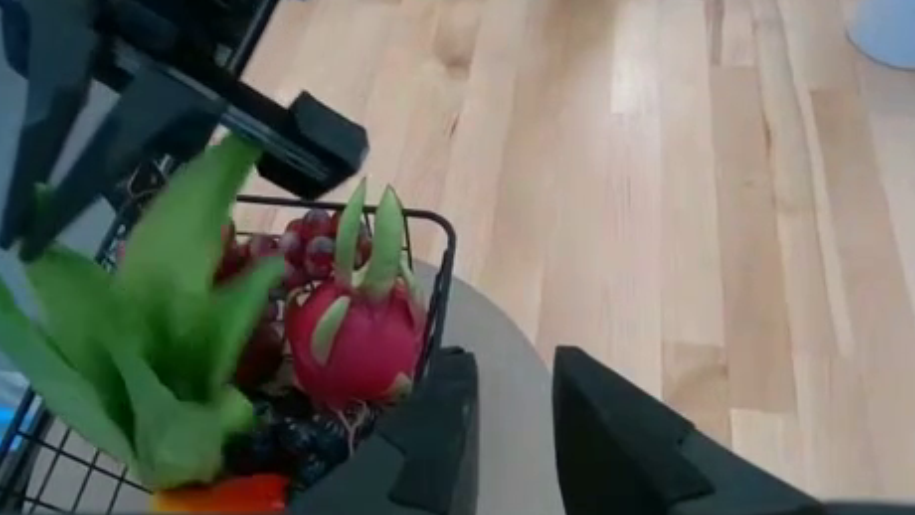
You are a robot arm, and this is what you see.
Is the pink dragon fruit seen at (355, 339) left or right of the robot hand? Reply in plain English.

The answer is left.

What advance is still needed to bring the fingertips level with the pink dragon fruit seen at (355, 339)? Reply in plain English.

It's 0.249 metres.

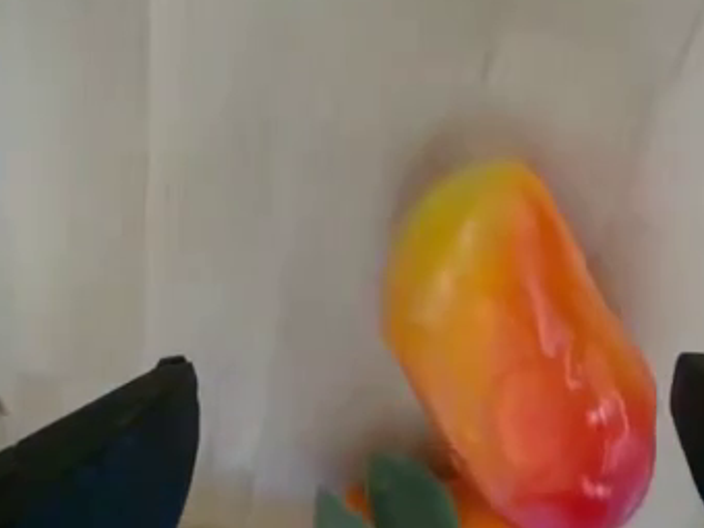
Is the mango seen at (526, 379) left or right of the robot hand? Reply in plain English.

The answer is right.

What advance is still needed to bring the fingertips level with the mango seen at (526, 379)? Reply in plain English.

It's 0.056 metres.

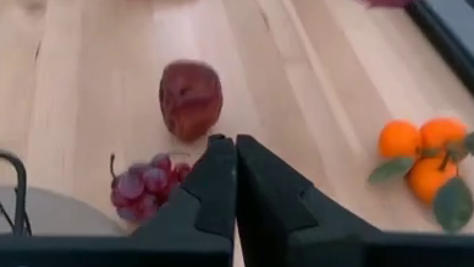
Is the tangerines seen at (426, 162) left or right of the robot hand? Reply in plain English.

The answer is right.

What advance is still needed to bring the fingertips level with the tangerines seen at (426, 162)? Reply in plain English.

It's 0.209 metres.

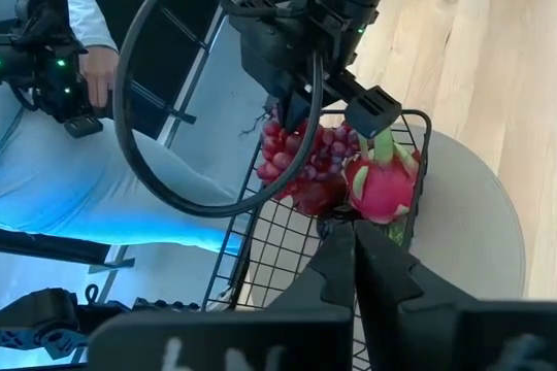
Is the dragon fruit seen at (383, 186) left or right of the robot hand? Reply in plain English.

The answer is right.

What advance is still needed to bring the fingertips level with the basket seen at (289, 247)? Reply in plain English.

It's 0.346 metres.

